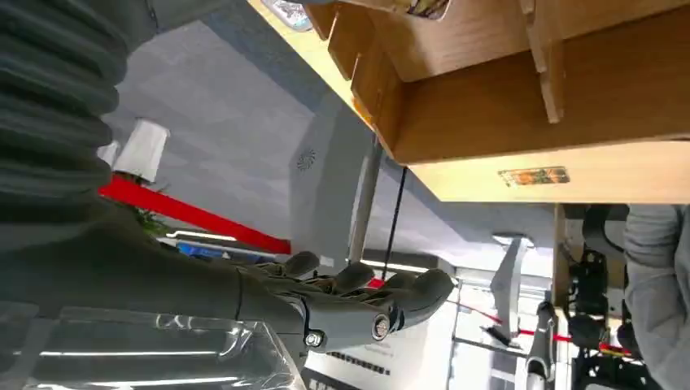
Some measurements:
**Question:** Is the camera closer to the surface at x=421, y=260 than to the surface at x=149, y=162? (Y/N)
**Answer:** N

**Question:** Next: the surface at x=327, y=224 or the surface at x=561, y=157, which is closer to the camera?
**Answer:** The surface at x=561, y=157

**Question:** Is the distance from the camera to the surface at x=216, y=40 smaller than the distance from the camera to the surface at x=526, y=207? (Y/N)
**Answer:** Y

